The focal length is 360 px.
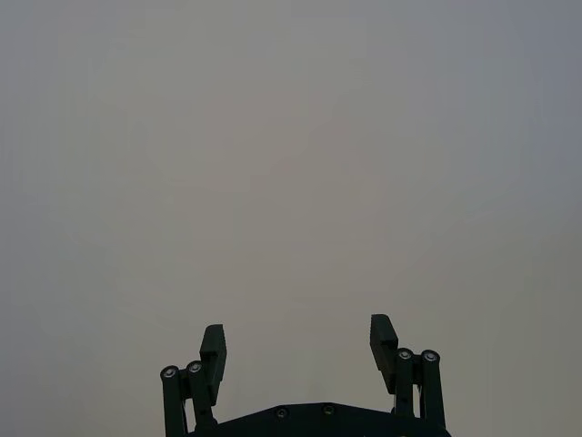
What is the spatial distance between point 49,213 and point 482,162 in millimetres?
453

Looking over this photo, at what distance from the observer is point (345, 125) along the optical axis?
0.366 metres

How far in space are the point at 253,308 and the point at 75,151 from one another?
9.64 inches

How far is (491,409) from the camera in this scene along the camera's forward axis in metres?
0.390

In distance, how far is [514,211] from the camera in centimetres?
37.4

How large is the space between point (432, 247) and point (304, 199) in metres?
0.144

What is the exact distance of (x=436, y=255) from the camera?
1.235 ft

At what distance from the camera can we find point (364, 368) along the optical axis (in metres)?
0.383

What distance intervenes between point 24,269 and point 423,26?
482 millimetres

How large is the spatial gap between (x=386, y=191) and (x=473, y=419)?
0.270 meters

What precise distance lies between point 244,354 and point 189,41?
1.079 ft

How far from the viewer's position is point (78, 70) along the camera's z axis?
1.188 feet

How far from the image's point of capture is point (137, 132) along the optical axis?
1.200ft

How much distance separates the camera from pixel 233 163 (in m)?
0.368

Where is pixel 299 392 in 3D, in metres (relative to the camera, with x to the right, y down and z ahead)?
(0.012, 0.187, 0.384)

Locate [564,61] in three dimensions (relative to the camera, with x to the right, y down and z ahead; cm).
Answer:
(28.1, -16.1, 36.3)

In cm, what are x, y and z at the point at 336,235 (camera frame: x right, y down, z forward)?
(4.9, 1.7, 37.4)

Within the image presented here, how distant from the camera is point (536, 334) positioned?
1.264 feet
